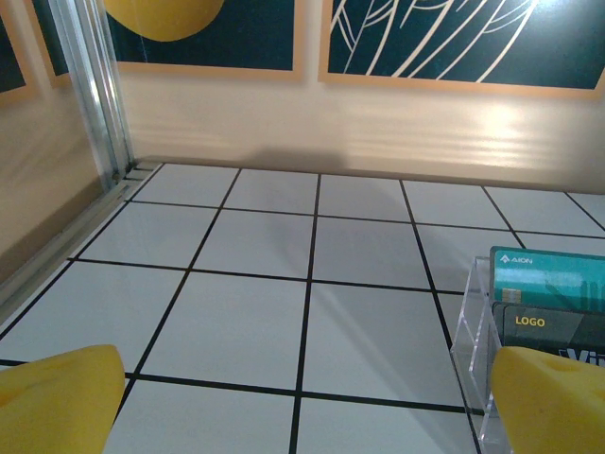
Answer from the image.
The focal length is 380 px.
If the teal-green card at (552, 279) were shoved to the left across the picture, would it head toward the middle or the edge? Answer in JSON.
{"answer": "the middle"}
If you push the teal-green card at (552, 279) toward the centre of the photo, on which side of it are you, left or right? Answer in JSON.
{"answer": "right"}
